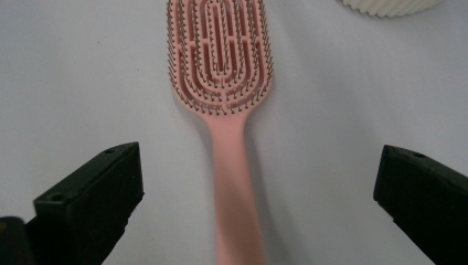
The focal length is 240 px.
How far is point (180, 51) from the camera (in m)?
0.176
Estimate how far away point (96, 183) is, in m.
0.064
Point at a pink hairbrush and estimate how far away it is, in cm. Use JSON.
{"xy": [220, 55], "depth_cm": 17.2}
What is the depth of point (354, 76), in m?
0.180
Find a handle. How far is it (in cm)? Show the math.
Pixel: (240, 246)
Edge pixels: (215, 193), (252, 191)
Apparent size = √((252 - 215)² + (193 - 191)²) = 37 px
Physical size ≈ 2.2 cm
Distance = focal length · physical size / apparent size = 240 · 2.2 / 37 = 14.3 cm
